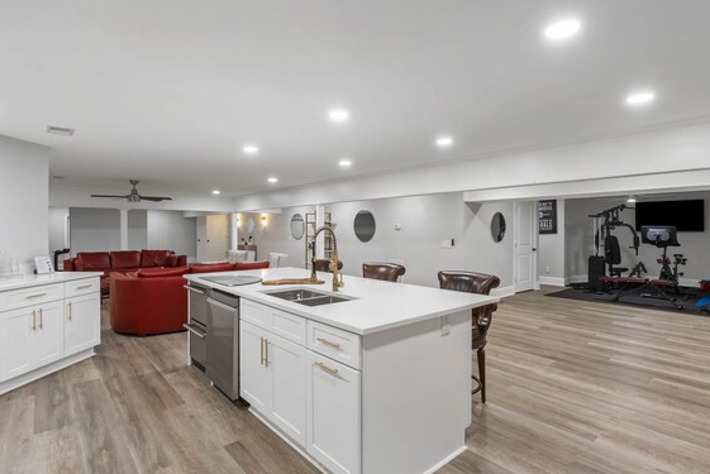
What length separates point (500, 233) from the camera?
282 inches

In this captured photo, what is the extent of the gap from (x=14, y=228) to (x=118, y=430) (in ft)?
9.09

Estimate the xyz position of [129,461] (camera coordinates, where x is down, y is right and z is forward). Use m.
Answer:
(1.27, -1.27, 2.07)

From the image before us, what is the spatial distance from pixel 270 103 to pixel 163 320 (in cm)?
317

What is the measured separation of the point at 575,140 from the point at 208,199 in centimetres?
913

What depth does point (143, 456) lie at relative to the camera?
2116 mm

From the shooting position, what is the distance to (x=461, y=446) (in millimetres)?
2176

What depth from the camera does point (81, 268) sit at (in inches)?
296

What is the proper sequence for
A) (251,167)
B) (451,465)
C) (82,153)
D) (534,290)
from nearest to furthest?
(451,465), (82,153), (251,167), (534,290)

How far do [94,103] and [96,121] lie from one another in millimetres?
640

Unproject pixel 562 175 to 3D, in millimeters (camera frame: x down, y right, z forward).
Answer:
(-758, 2552, 4441)

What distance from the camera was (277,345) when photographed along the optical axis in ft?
7.39

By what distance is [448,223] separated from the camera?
6.40 m

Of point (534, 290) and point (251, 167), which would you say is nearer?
point (251, 167)

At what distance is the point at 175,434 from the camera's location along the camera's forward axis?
2.36m

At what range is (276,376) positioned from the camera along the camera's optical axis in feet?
7.46

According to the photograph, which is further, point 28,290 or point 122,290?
point 122,290

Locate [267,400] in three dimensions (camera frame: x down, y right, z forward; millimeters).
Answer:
(1064, -565, 2372)

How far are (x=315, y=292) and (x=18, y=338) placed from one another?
2.57 m

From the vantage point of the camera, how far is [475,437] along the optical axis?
7.54 feet

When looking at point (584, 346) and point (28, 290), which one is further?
point (584, 346)

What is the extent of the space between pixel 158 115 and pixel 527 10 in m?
3.08

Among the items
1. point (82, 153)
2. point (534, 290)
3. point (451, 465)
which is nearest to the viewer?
point (451, 465)
